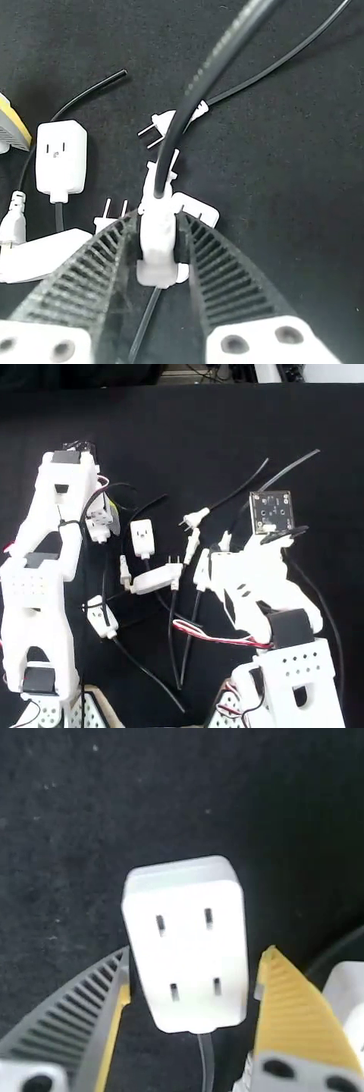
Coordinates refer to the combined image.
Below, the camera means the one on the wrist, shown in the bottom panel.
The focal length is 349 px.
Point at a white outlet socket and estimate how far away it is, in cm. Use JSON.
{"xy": [185, 941], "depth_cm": 8.4}
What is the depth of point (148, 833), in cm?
8.7
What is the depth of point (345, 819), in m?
0.084
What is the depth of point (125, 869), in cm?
9.2
